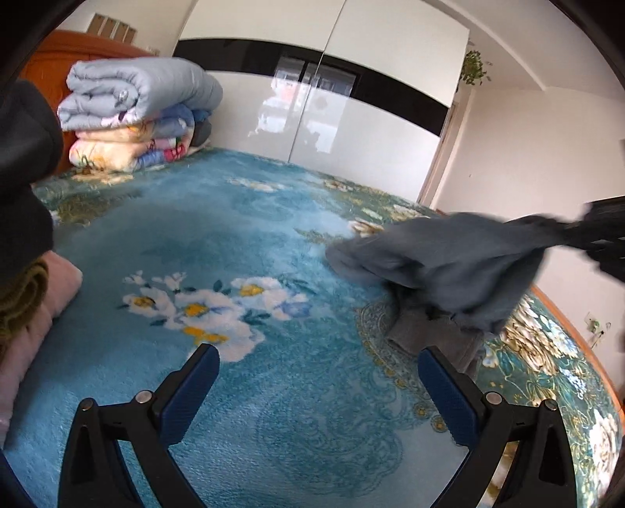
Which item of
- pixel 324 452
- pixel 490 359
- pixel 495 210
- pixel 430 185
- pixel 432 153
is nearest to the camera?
pixel 324 452

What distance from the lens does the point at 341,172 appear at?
1568mm

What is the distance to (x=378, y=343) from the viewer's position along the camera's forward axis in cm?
26.4

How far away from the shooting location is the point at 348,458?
5.56 inches

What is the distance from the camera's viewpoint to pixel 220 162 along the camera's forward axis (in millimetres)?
892

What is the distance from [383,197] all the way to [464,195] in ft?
6.989

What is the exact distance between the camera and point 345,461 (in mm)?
138

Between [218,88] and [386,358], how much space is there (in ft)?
4.149

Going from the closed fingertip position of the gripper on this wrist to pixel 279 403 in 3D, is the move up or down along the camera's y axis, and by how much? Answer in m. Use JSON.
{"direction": "down", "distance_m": 0.070}

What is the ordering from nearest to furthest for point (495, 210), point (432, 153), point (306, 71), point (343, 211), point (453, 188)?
1. point (343, 211)
2. point (306, 71)
3. point (432, 153)
4. point (495, 210)
5. point (453, 188)

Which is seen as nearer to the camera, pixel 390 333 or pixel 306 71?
pixel 390 333

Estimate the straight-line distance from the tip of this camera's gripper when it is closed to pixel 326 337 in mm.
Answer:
128

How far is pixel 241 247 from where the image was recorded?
1.193 feet

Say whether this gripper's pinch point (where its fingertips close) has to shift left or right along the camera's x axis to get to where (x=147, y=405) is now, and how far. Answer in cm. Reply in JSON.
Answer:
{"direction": "left", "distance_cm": 5.5}

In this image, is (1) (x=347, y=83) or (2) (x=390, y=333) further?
(1) (x=347, y=83)

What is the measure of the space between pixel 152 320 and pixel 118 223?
26.6cm

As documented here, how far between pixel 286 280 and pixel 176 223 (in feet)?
0.793

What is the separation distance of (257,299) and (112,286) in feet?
0.619

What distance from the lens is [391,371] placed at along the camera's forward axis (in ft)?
0.754

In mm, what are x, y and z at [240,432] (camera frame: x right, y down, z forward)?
(-55, 116, 142)

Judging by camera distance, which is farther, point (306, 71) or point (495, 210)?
point (495, 210)

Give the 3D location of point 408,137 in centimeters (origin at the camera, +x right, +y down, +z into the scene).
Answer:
(66.5, -98.7, 144.7)

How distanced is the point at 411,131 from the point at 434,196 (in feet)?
6.335

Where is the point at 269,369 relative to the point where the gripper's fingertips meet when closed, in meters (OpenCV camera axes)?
(-0.041, 0.049, 0.069)

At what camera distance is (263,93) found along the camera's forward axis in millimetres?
1196

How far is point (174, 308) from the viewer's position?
22.5 cm

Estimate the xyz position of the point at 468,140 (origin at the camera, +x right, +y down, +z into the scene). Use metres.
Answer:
(2.050, -1.800, 2.373)
